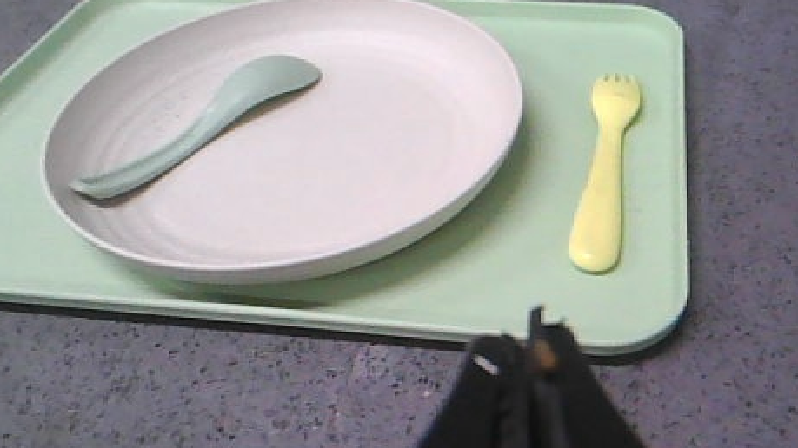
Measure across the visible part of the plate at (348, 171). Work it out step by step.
Physical span: about 21.6 cm
Edge pixels: (44, 173), (521, 105)
Span in the image = sqrt((521 - 44)^2 + (173 - 105)^2) = 482 px
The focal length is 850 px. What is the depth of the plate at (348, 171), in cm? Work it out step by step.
Depth = focal length * physical span / span in the image = 850 * 21.6 / 482 = 38.1 cm
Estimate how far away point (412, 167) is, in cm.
42.1
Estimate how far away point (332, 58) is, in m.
0.49
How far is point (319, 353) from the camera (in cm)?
33.5
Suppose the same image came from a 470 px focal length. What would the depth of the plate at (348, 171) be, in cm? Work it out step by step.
Depth = focal length * physical span / span in the image = 470 * 21.6 / 482 = 21.1 cm
